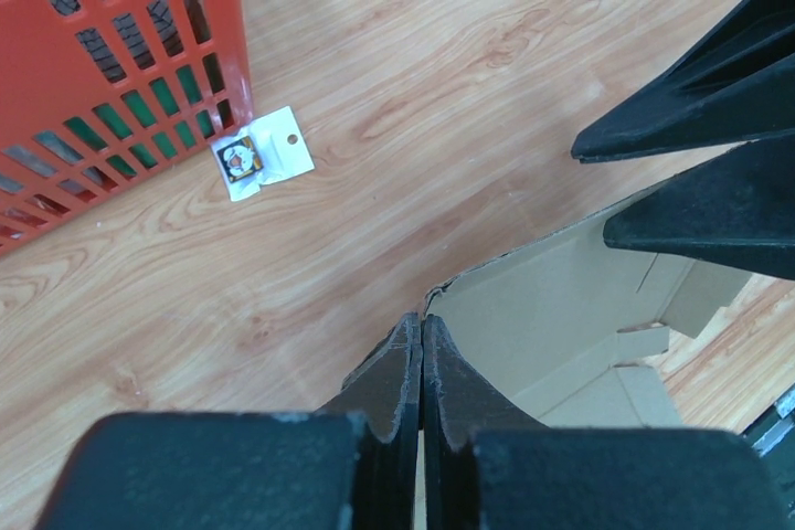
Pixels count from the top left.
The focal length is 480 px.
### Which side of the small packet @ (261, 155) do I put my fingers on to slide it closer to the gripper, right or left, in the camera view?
left

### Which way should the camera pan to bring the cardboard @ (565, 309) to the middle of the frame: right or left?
right

